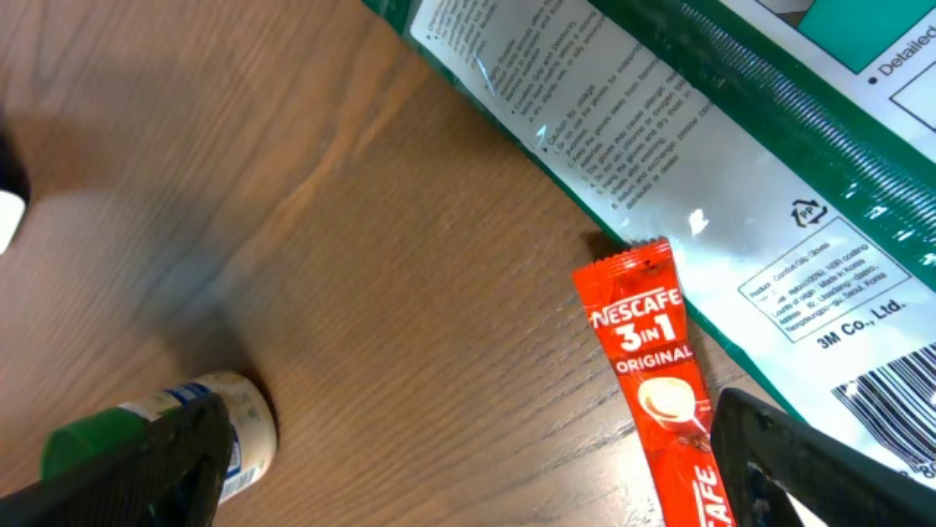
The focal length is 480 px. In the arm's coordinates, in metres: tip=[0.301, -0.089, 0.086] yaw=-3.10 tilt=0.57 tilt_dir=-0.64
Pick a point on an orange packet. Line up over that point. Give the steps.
Orange packet: at (629, 284)
Going straight down, the gripper lands at: (580, 333)
Error right in the image ≈ 0.020 m
Error up in the image ≈ 0.021 m
Image right, in the arm's axes = (cos(yaw), sin(yaw)) = (cos(-3.10), sin(-3.10)) = (-0.999, -0.042)
Image up, in the arm's axes = (-sin(yaw), cos(yaw)) = (0.042, -0.999)
Move = error right × image right + error up × image up = 0.020 × (-0.999, -0.042) + 0.021 × (0.042, -0.999) = (-0.019, -0.022) m
Goal = tip + move = (0.301, -0.089) + (-0.019, -0.022) = (0.282, -0.111) m
Length of the move = √((-0.019)² + (-0.022)²) = 0.029 m
Lined up before moving (within 0.02 m)? 0.029 ≥ 0.02, so no
